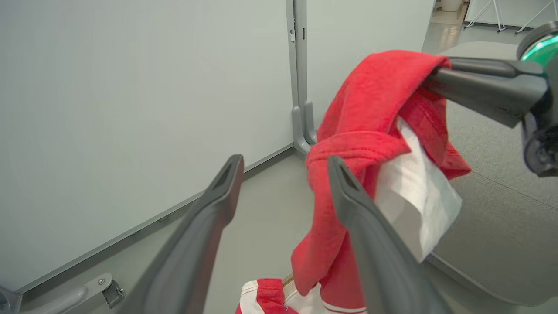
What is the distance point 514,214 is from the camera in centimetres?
32.4

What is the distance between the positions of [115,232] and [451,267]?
33.51 inches

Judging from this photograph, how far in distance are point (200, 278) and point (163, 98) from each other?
563 mm

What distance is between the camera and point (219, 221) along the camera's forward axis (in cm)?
7.7

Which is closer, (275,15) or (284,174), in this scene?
(275,15)

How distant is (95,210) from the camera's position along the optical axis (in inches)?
21.03

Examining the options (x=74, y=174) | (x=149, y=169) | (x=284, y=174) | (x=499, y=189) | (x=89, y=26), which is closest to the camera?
(x=499, y=189)

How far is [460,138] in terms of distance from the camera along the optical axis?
406 millimetres

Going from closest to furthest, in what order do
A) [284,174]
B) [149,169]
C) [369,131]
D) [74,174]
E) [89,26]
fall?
1. [369,131]
2. [89,26]
3. [74,174]
4. [149,169]
5. [284,174]

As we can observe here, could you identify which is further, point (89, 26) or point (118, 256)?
point (118, 256)

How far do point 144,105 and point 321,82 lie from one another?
2.065 ft

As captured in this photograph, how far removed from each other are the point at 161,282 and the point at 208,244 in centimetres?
1.6

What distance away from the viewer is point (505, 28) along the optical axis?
2729 mm

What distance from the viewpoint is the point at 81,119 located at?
44.2 centimetres

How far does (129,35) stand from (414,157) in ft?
1.83

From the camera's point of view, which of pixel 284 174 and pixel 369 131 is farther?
pixel 284 174

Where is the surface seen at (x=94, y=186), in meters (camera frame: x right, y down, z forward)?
(-0.456, 0.092, 0.512)

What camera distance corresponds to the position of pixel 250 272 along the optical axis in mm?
572

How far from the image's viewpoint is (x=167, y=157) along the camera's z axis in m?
0.60

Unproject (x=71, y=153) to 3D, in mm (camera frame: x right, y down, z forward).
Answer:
(-462, 10, 455)

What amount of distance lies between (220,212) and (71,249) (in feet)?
2.43

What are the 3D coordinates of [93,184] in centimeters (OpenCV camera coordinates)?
(-45.7, 8.6, 50.7)

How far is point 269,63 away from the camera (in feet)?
2.21
